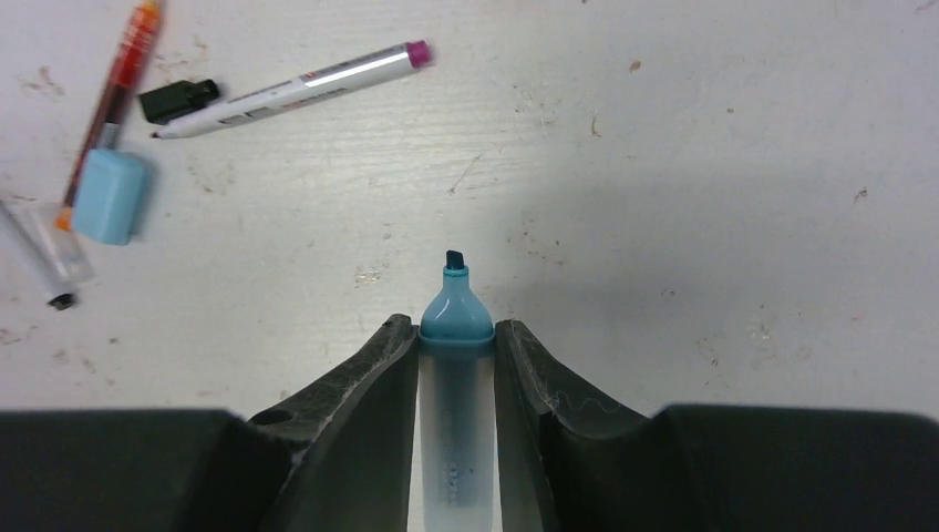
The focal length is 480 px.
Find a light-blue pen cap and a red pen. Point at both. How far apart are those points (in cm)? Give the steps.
Light-blue pen cap: pixel (112, 185), depth ≈ 21.2 cm
Red pen: pixel (102, 126), depth ≈ 21.8 cm
Gap in the image plane ≈ 2.9 cm
Depth gap = 21.8 - 21.2 = 0.6 cm
Distance = sqrt(gap in the image plane^2 + depth gap^2) = sqrt(2.9^2 + 0.6^2) = 3.0 cm
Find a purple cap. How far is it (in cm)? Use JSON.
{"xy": [419, 50], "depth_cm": 19.7}
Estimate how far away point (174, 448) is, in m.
0.031
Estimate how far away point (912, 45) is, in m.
0.185
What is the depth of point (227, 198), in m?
0.225
